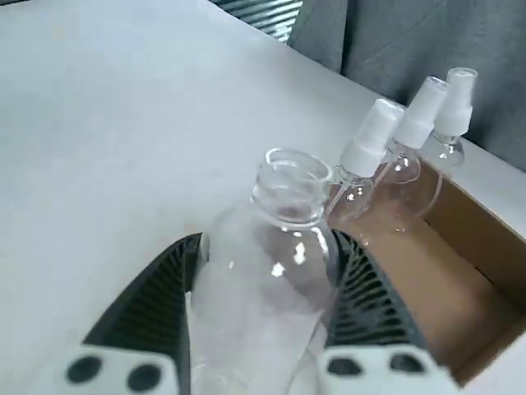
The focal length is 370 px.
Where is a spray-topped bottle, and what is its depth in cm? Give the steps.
Location: (362, 155)
Endpoints: (341, 153), (378, 167)
Span in pixels = sqrt((378 - 341)**2 + (167 - 153)**2) = 40 px
Actual span ~ 2.3 cm
Distance = focal length * actual span / span in pixels = 370 * 2.3 / 40 = 21.3 cm
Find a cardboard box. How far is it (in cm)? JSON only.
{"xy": [455, 267], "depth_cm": 32.7}
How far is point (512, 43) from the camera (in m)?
0.365
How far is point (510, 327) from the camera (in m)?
0.288
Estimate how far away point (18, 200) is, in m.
0.329
